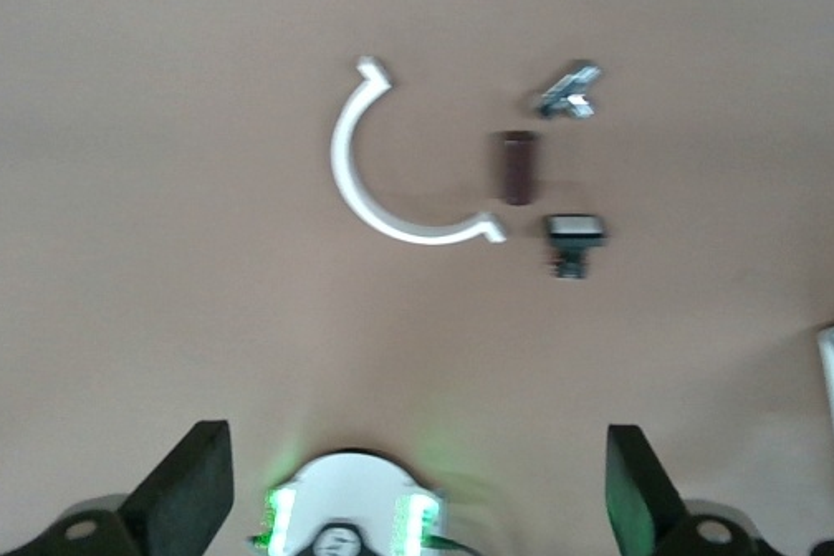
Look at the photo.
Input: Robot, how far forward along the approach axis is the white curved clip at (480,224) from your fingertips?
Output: 42.6cm
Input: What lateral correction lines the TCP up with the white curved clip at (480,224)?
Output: right 3.0cm
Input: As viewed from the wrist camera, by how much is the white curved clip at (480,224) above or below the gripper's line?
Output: up 2.0cm
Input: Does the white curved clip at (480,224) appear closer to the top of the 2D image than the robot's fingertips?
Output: yes
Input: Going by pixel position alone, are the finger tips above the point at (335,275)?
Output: no
